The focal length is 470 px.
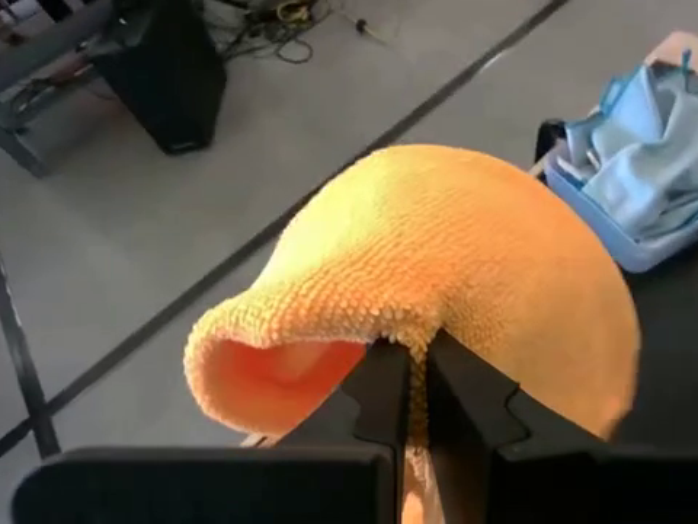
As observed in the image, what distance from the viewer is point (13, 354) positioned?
6.496ft

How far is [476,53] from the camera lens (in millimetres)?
2243

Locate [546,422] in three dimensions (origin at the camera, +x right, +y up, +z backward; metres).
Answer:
(0.027, -0.022, -0.062)

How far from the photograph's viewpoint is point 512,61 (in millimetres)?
2138

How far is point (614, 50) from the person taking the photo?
2003mm

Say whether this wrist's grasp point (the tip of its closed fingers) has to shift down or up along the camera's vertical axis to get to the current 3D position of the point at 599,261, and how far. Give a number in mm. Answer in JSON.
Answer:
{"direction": "up", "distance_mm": 20}

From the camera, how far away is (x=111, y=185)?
2.437m

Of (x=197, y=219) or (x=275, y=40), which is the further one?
(x=275, y=40)

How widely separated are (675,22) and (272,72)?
1.952 m

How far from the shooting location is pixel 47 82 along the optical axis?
2576 millimetres

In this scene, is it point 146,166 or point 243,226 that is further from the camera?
point 146,166

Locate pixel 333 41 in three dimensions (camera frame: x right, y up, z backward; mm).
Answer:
(-81, 1219, -2618)

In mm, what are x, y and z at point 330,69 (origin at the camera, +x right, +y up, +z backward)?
(-91, 1009, -2480)

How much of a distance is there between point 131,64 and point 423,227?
2.235 m

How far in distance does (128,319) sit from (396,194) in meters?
2.015

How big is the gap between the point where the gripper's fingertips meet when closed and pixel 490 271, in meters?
0.026

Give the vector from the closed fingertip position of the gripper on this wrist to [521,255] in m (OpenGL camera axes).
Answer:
(0.028, 0.022, -0.008)

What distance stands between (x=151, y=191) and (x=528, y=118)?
1756 millimetres

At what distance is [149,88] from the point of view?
81.97 inches

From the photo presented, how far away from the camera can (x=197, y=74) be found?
2.343m

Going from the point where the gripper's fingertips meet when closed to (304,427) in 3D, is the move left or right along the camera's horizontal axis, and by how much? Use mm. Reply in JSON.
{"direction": "left", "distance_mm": 21}

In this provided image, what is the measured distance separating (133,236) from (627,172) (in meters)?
2.095

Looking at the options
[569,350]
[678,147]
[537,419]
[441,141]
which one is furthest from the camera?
[441,141]

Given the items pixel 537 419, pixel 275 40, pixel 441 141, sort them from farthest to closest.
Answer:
pixel 275 40 → pixel 441 141 → pixel 537 419

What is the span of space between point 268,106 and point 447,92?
2.999 feet

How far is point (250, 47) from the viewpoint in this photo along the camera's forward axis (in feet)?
9.247

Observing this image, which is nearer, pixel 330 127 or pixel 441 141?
pixel 441 141
